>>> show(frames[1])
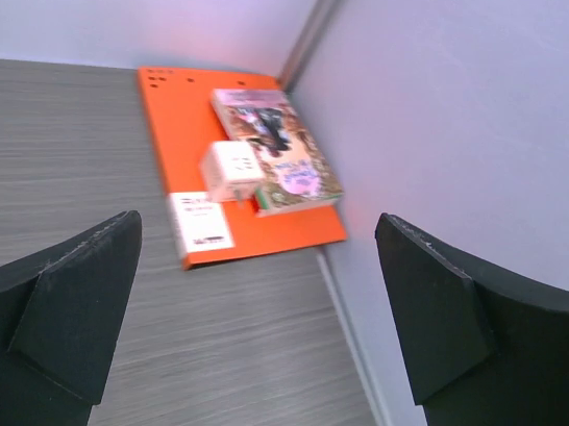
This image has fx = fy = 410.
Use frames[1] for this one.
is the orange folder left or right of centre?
Left
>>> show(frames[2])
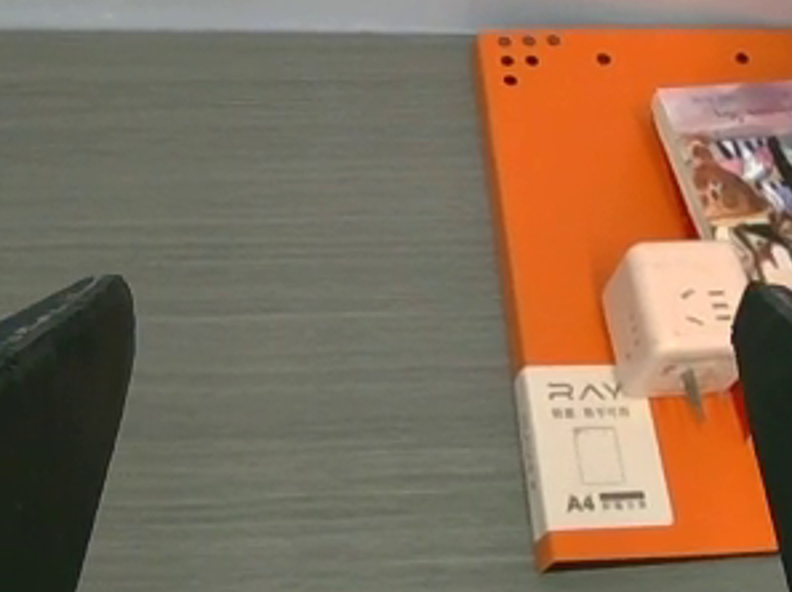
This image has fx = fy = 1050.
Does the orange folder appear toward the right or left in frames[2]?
Right
